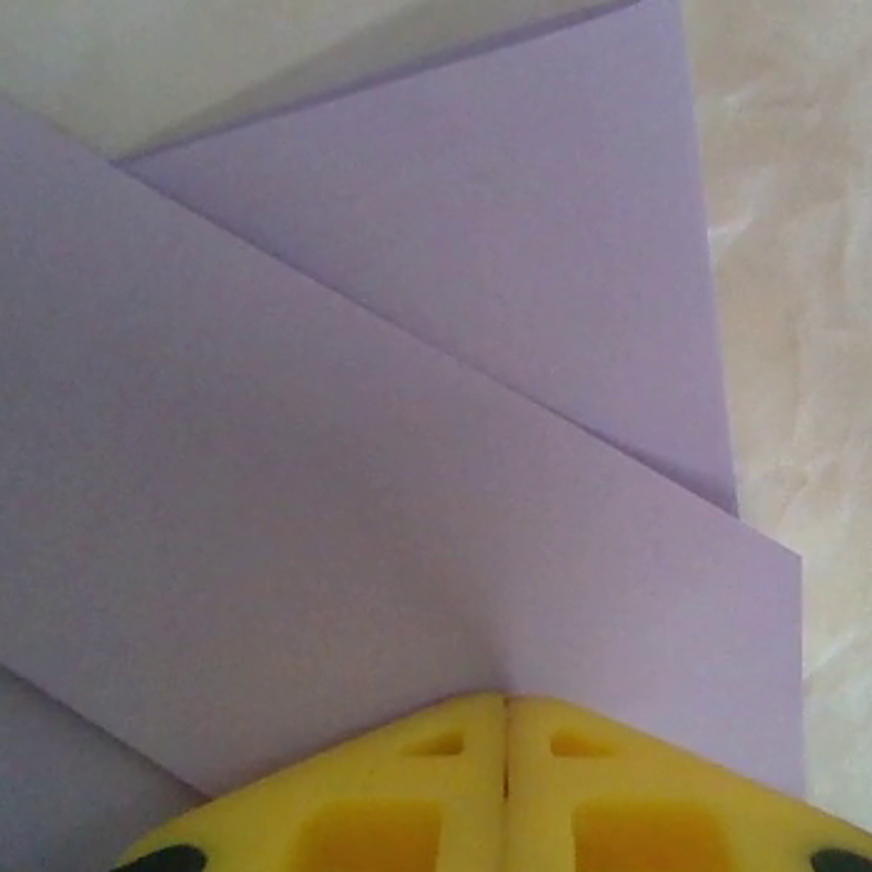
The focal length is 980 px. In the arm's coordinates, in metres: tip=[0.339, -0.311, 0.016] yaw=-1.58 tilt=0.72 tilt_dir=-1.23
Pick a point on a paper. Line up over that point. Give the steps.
Paper: pixel (195, 492)
Going straight down, the gripper lands at: (494, 737)
Error right in the picture ≈ -0.028 m
Error up in the picture ≈ 0.031 m
Picture right, in the arm's axes = (cos(yaw), sin(yaw)) = (cos(-1.58), sin(-1.58)) = (-0.009, -1.000)
Picture up, in the arm's axes = (-sin(yaw), cos(yaw)) = (1.000, -0.009)
Move = error right · picture right + error up · picture up = -0.028 · (-0.009, -1.000) + 0.031 · (1.000, -0.009) = (0.031, 0.028) m
Target = tip + move = (0.339, -0.311) + (0.031, 0.028) = (0.370, -0.283) m
Length of the move = √(0.031² + 0.028²) = 0.042 m
Lined up to begin with (within 0.02 m)? 0.042 ≥ 0.02, so no
